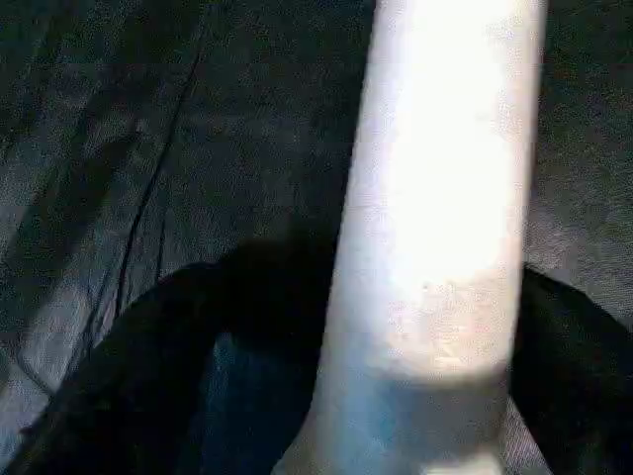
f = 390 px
Operator: i need the depth for the point at <107, 19>
(Unit: centimeters)
Robot: Approximately 13.4 cm
Operator: Point to the leg, then give the depth in centimeters.
Robot: <435, 197>, 7.3 cm
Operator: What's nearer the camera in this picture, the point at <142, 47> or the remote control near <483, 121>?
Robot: No remote control in this image
